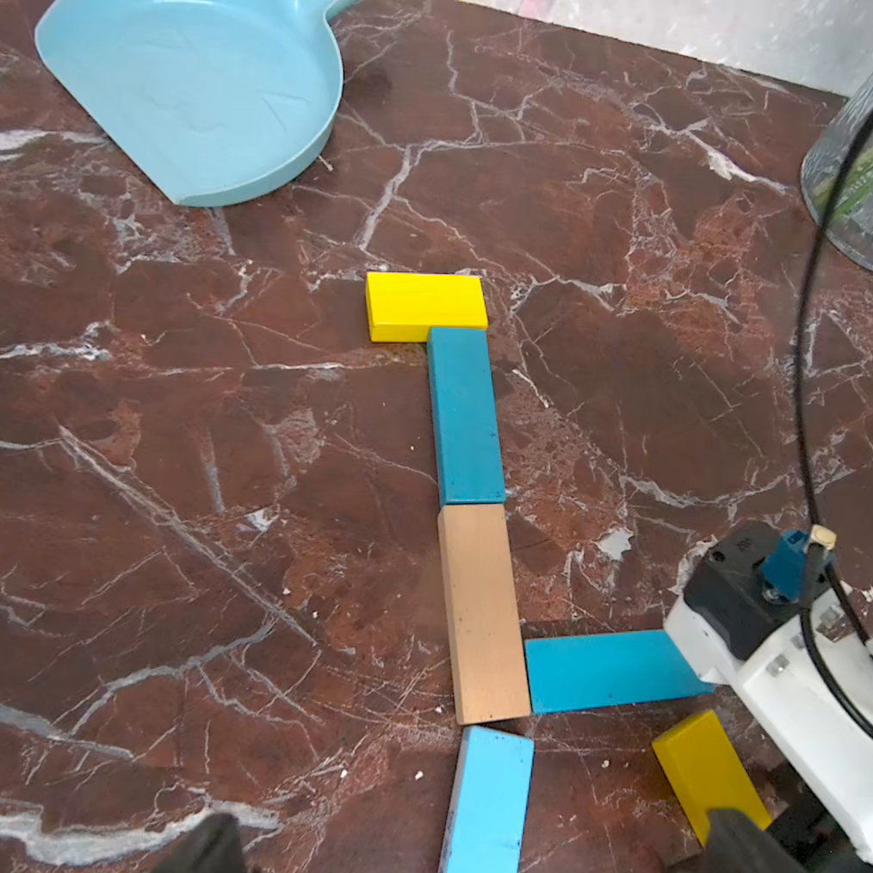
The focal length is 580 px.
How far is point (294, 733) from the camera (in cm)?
23.5
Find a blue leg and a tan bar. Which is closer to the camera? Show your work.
Blue leg: at (479, 862), depth ≈ 22.4 cm
Tan bar: at (483, 615), depth ≈ 25.5 cm
Comparison: 22.4 < 25.5
Answer: blue leg
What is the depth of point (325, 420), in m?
0.28
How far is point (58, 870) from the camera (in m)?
0.20
